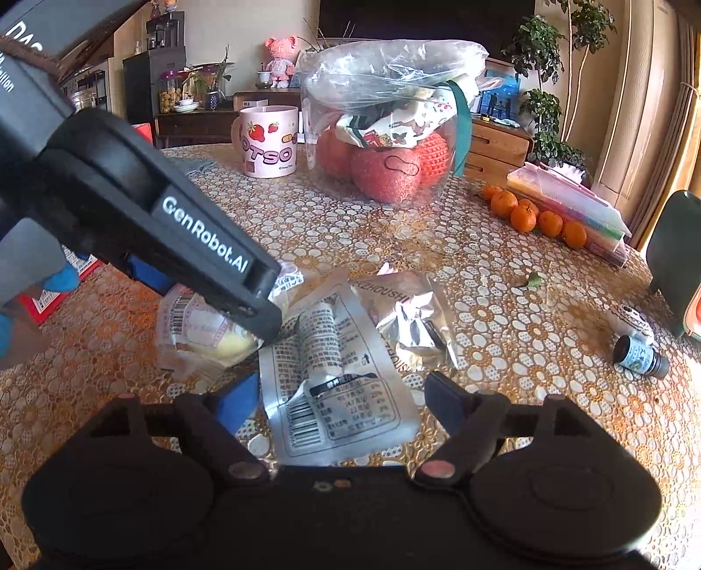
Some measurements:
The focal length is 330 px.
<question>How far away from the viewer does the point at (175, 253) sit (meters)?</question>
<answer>about 0.068 m</answer>
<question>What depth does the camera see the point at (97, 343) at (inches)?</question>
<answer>about 7.0 in</answer>
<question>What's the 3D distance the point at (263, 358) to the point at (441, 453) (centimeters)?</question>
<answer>about 10.9 cm</answer>
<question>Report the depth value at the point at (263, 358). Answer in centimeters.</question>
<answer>about 15.2 cm</answer>
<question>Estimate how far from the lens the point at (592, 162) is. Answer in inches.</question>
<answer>about 45.6 in</answer>
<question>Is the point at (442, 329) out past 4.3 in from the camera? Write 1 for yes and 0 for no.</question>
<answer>1</answer>
